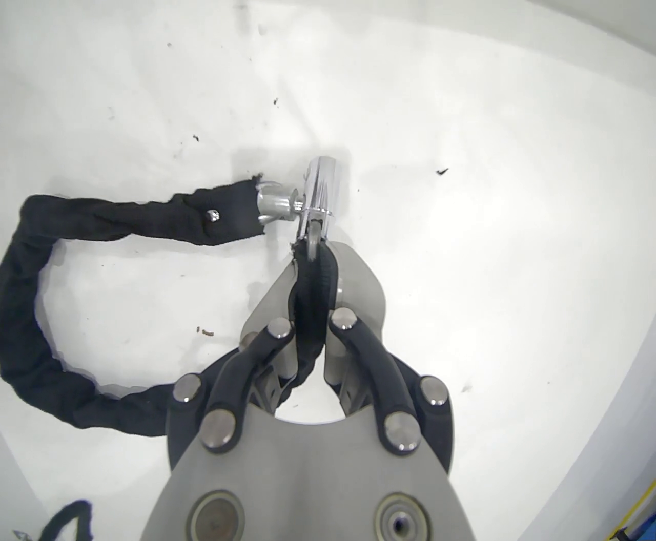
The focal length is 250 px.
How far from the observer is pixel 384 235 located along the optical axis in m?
0.155

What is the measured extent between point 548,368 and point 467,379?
3.06 inches

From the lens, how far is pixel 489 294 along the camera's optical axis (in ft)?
0.561

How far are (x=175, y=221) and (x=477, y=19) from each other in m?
0.201

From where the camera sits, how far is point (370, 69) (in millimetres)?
128

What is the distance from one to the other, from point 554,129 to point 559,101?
0.67 inches

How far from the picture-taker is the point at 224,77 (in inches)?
4.99

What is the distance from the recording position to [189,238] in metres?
0.137

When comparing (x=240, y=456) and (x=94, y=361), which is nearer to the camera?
(x=240, y=456)

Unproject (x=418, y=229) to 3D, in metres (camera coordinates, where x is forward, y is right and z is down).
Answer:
(0.155, 0.066, -0.019)

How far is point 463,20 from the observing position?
0.400 ft

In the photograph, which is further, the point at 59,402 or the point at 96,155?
the point at 59,402

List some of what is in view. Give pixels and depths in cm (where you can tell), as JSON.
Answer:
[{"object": "black fabric-covered chain", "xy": [102, 220]}, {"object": "chrome lock cylinder", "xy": [323, 190], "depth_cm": 11.8}]

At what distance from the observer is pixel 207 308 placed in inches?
6.45

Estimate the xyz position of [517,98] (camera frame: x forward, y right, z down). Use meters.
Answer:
(0.134, 0.121, -0.096)

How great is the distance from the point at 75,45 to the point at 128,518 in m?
0.401

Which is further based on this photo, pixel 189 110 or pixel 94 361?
pixel 94 361

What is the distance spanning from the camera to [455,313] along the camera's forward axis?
0.174 m
